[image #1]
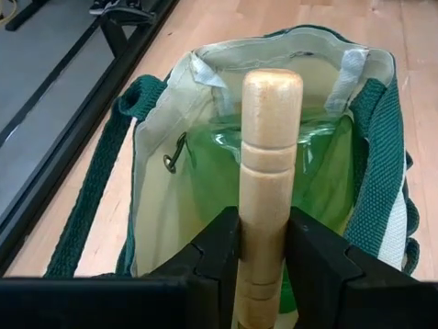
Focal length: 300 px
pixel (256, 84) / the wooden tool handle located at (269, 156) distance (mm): 20
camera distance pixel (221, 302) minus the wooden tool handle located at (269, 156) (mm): -27
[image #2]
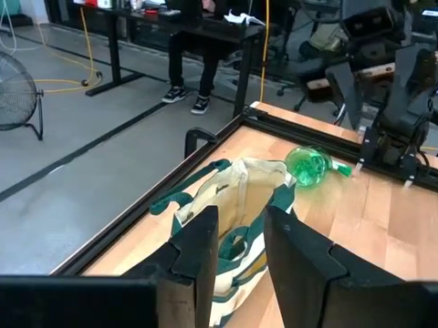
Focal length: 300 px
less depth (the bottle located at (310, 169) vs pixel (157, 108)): bottle located at (310, 169)
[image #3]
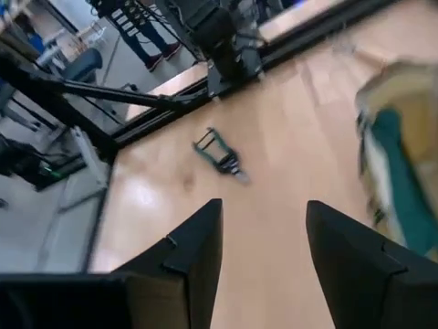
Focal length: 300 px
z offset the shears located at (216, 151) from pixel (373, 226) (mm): 227
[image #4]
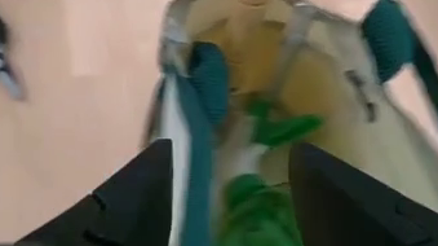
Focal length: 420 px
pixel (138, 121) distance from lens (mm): 324
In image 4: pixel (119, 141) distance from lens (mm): 318
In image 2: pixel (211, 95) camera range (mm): 3055
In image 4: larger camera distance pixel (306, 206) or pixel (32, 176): pixel (32, 176)
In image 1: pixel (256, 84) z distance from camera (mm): 79
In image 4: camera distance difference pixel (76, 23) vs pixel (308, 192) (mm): 256
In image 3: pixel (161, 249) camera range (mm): 70
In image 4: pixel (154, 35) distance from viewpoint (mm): 350
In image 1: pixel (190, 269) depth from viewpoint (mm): 61
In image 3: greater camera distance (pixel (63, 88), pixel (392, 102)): pixel (63, 88)
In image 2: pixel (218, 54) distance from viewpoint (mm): 2523
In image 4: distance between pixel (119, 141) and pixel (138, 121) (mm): 22
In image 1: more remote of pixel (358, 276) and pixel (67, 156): pixel (67, 156)
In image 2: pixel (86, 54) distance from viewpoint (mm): 3810
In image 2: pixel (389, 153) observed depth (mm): 680
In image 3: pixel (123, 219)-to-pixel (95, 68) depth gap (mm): 2079
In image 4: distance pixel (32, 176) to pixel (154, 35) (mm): 147
